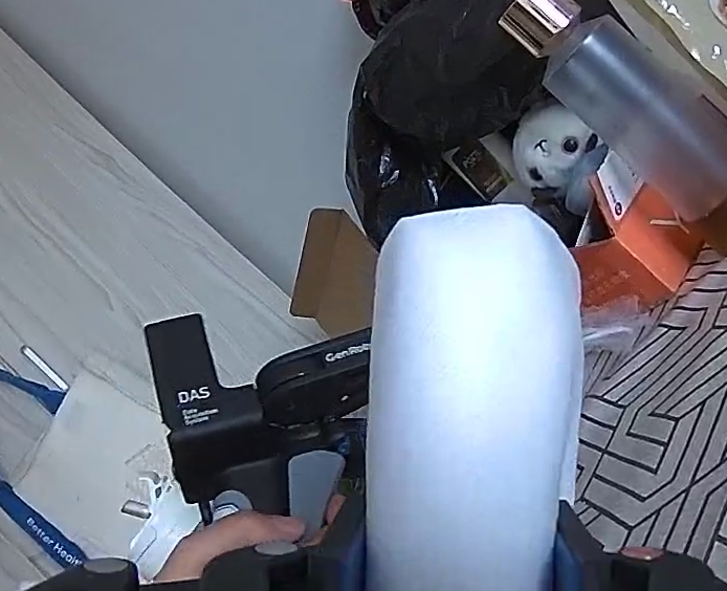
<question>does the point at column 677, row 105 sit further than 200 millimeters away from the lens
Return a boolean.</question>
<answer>True</answer>
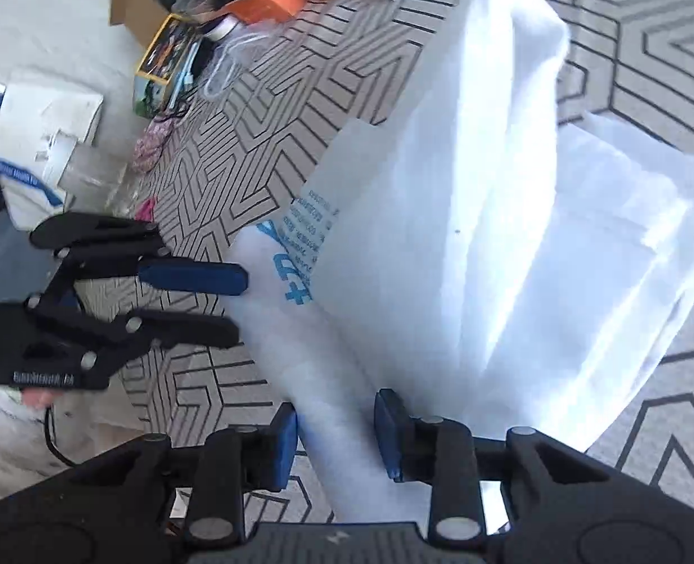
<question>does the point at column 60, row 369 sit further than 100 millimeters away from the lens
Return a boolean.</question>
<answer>True</answer>
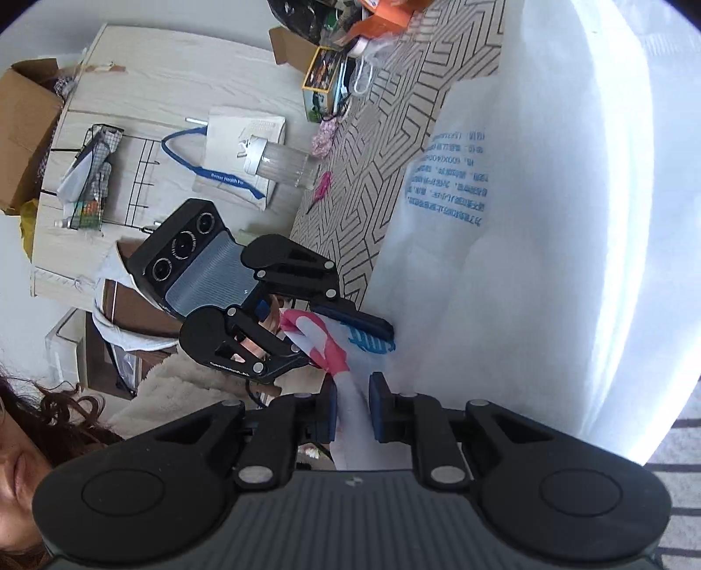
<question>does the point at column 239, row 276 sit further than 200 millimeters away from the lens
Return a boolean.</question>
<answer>True</answer>
